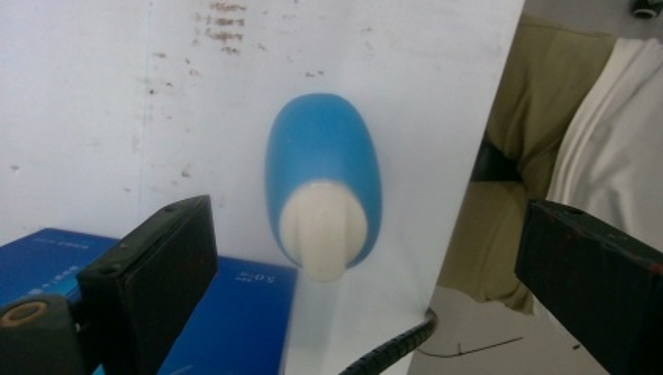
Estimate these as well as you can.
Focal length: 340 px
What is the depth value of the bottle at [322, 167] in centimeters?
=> 13.5 centimetres
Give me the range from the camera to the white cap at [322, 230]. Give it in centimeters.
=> 11.6 centimetres
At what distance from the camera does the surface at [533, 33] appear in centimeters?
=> 39.0 centimetres
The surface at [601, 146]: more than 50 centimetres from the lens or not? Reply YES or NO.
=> NO
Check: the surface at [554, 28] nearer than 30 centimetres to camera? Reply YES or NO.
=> NO
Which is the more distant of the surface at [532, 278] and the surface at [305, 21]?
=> The surface at [305, 21]
